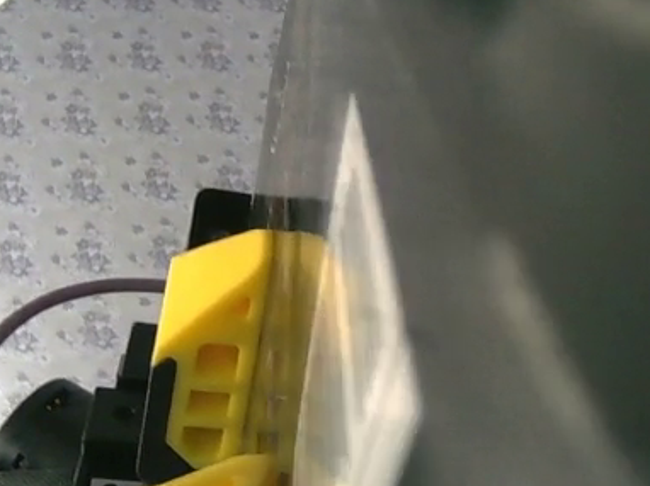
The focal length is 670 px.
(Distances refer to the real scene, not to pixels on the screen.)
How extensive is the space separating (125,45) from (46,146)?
0.163m

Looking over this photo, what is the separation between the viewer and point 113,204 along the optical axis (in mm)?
785

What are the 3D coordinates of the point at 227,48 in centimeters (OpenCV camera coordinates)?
(-12.6, -25.0, 85.0)

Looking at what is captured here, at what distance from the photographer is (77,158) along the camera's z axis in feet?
2.600

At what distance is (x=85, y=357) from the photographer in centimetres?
74.4

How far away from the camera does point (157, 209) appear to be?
79.0 cm

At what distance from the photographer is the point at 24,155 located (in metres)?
0.786

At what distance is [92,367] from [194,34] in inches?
16.91

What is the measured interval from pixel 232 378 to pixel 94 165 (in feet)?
2.371

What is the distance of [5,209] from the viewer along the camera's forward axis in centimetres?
76.8

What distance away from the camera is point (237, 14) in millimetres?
863

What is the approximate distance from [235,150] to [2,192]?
0.273 metres

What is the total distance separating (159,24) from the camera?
0.847 m

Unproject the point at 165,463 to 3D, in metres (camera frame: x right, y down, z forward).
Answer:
(-0.033, 0.046, 0.141)

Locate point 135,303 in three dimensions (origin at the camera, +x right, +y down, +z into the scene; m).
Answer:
(-0.216, 0.069, 0.763)

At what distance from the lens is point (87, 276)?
762 mm

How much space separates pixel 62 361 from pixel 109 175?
8.64 inches

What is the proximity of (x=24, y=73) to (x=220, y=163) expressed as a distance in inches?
10.36
